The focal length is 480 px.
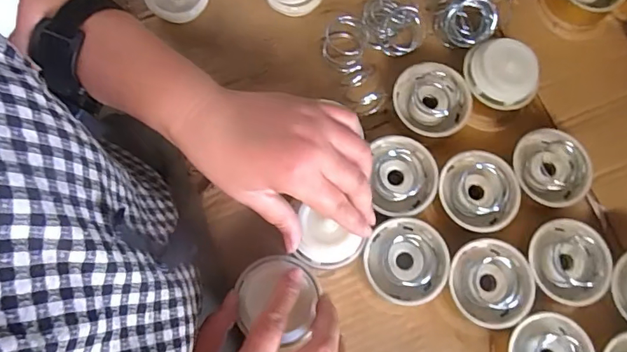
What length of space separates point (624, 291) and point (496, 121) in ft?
0.575

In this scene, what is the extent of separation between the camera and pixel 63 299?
0.213 m

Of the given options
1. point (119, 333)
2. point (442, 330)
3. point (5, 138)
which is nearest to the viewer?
point (5, 138)

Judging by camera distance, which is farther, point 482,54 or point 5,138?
point 482,54

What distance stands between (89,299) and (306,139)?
0.510 ft

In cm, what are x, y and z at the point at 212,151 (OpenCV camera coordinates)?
(-6.6, -1.6, 31.1)

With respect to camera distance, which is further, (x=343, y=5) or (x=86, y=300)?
(x=343, y=5)

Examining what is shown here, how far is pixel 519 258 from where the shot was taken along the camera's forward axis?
1.246ft

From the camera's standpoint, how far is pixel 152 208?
33.0 cm

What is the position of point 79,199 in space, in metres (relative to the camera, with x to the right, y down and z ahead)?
(-0.114, 0.012, 0.233)

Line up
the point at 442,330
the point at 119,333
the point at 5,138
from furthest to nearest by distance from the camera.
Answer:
the point at 442,330, the point at 119,333, the point at 5,138

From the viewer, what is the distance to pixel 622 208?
424 millimetres

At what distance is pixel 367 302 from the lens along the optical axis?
1.303 ft

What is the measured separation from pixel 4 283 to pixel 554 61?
470 millimetres

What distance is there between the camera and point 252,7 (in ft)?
1.510

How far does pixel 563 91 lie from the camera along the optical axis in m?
0.449

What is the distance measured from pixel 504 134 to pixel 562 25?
12.8 cm

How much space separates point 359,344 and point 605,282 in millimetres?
197

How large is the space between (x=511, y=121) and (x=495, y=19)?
9.4 cm

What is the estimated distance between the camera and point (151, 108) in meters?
0.313

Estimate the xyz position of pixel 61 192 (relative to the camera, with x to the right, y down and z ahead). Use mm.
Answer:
(-117, 8, 221)

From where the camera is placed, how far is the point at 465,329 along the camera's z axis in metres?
0.399

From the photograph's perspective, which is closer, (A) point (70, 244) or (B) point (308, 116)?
(A) point (70, 244)
